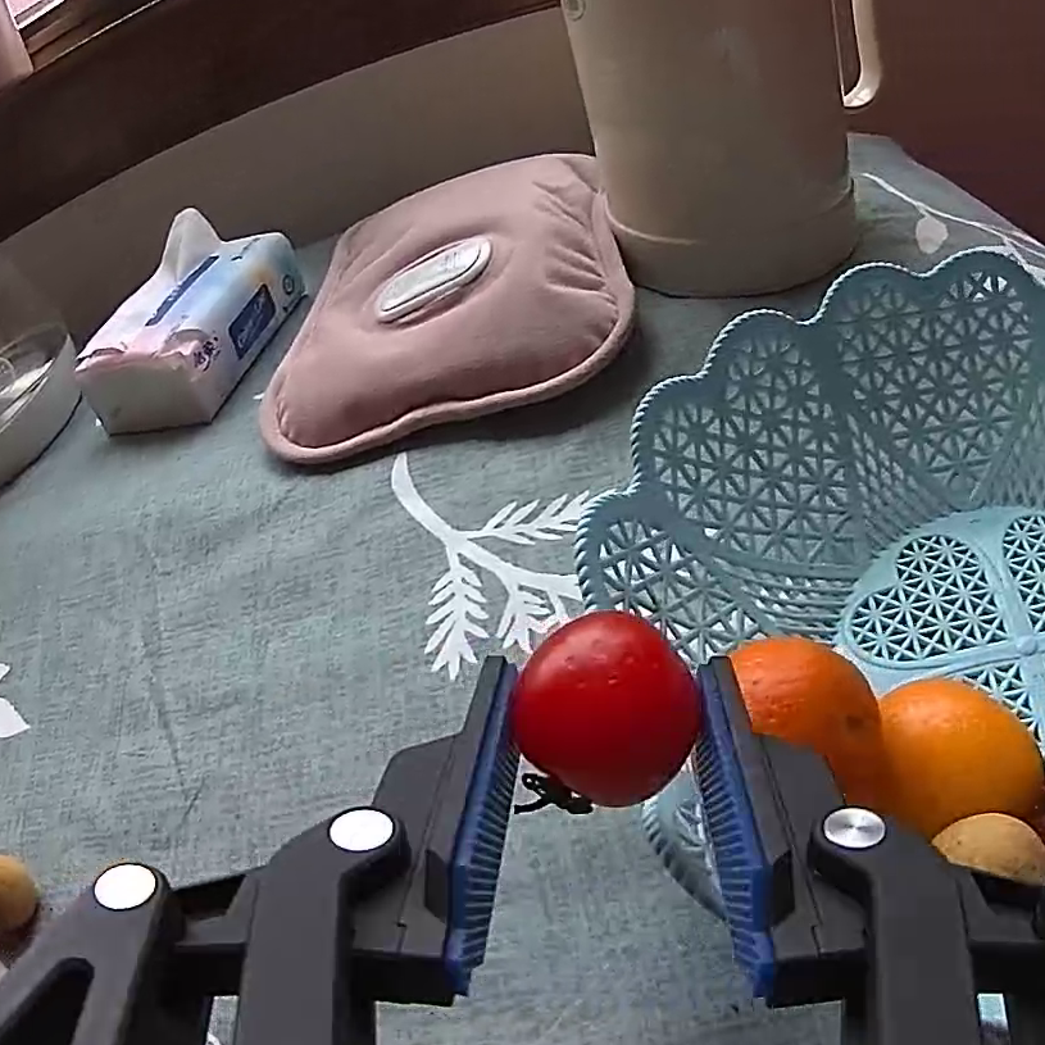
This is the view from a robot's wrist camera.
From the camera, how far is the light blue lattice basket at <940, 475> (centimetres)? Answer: 22.3 centimetres.
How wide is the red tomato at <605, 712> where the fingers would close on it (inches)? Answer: 1.0 inches.
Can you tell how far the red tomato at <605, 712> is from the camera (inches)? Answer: 4.1 inches.
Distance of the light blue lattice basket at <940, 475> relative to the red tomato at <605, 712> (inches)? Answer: 6.3 inches.
